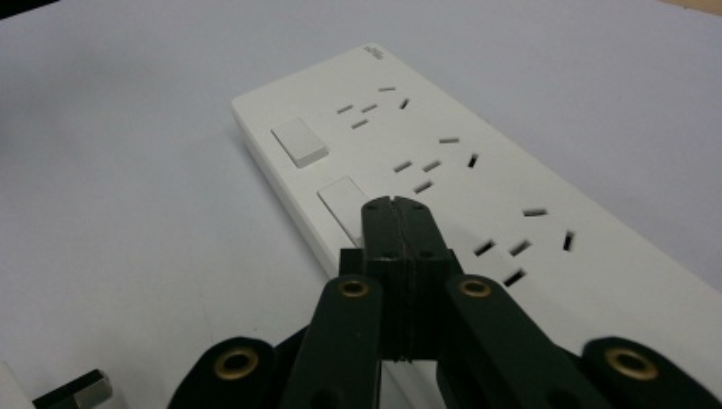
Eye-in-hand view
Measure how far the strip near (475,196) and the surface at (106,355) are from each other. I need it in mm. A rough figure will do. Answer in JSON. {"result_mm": 142}
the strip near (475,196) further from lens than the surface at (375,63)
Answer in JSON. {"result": false}
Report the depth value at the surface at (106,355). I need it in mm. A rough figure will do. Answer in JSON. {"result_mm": 131}
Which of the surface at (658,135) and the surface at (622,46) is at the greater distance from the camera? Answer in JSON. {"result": "surface at (622,46)"}
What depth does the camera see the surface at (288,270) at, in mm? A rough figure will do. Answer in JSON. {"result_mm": 146}
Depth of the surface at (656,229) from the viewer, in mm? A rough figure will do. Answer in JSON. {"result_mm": 142}
